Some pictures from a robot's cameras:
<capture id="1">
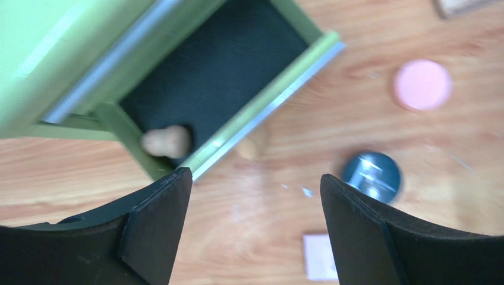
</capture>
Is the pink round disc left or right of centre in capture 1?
right
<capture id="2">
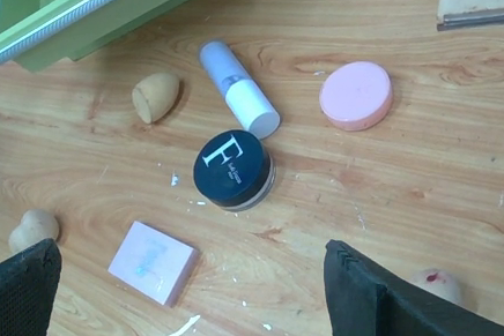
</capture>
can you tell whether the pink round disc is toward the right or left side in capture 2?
right
